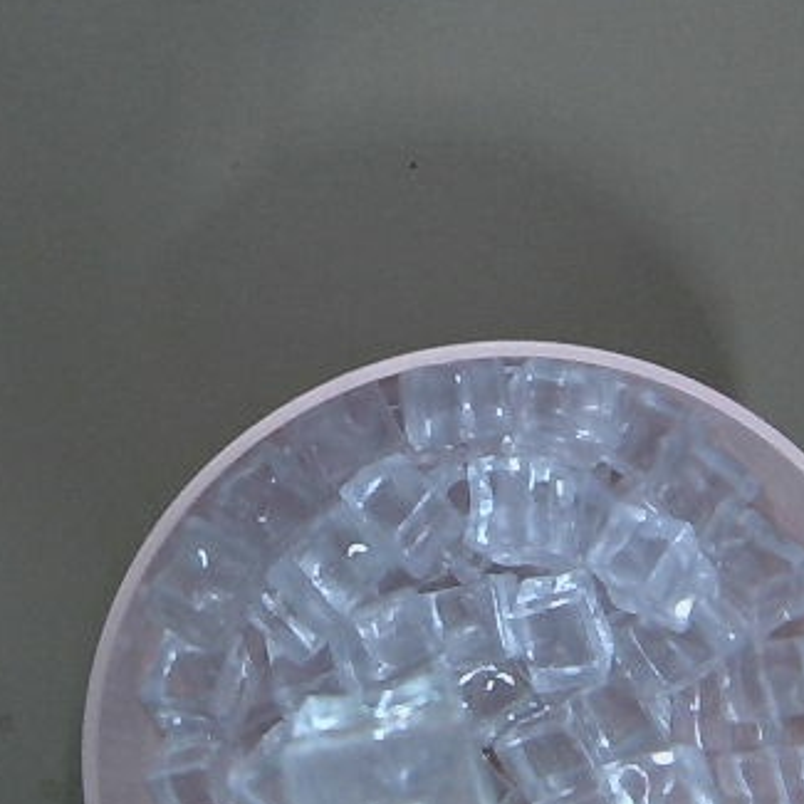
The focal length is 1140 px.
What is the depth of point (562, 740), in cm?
31.0
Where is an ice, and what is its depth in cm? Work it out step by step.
Pixel: (649, 560)
Opposite edges: (597, 542), (716, 591)
Span in pixels = √((716 - 597)² + (591 - 542)²) = 129 px
Actual span ≈ 3.2 cm
Distance from the camera = focal length × actual span / span in pixels = 1140 × 3.2 / 129 = 28.3 cm
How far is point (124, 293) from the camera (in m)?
0.355
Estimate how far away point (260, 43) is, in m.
0.349
